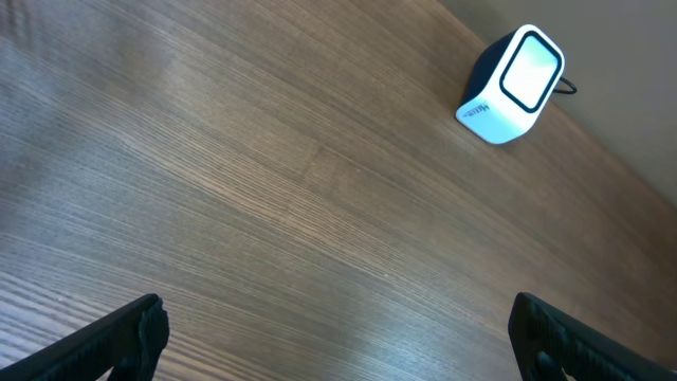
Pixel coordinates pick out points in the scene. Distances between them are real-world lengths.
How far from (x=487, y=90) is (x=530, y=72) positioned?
64 mm

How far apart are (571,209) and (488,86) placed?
27.7 cm

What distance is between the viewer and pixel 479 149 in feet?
1.549

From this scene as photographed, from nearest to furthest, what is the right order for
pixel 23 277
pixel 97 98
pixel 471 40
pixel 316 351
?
pixel 23 277
pixel 97 98
pixel 316 351
pixel 471 40

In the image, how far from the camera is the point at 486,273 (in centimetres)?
44.8

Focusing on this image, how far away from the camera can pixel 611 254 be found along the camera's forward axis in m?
0.568

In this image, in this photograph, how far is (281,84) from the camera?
1.198ft

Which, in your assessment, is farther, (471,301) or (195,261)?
(471,301)

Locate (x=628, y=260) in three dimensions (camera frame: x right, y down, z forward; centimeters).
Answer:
(50.0, 11.9, 58.6)

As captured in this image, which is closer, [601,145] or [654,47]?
[654,47]

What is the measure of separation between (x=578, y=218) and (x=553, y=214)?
0.059 meters

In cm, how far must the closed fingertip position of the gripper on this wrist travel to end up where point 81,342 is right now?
5.7

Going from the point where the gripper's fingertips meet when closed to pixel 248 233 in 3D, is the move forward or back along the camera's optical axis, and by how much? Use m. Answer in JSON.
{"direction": "forward", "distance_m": 0.235}

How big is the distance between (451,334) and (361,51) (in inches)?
14.13

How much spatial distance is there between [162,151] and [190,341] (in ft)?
0.558

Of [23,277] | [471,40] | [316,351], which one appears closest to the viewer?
[23,277]

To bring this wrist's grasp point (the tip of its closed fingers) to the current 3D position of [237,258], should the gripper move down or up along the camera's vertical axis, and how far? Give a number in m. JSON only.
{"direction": "down", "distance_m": 0.030}

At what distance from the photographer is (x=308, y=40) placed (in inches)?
15.15

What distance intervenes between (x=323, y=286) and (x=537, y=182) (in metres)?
0.370

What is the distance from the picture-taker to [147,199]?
29.9cm

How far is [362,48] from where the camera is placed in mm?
413

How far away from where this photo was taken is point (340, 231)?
0.370 metres

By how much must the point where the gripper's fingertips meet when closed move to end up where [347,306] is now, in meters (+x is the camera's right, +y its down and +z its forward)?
(0.010, 0.087, 0.267)

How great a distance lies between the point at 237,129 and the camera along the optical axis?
339 mm

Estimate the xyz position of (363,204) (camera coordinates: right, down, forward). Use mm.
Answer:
(27, 15, 386)

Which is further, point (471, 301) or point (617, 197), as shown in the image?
point (617, 197)

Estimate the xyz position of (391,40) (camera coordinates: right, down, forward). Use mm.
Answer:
(67, -191, 434)
